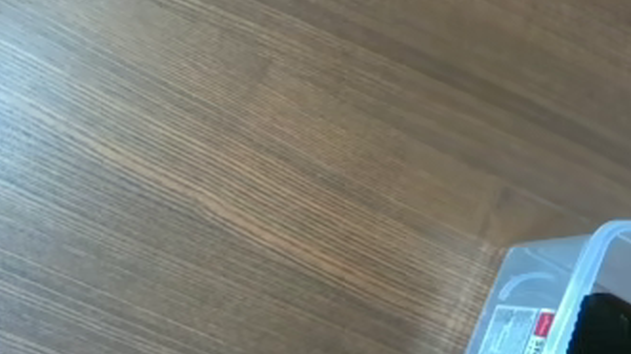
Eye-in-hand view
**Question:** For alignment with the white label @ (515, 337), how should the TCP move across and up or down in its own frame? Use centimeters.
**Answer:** Move 11.5 cm right and 16.5 cm down.

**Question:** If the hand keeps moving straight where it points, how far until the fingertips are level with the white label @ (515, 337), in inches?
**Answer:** The white label @ (515, 337): 6.0 in.

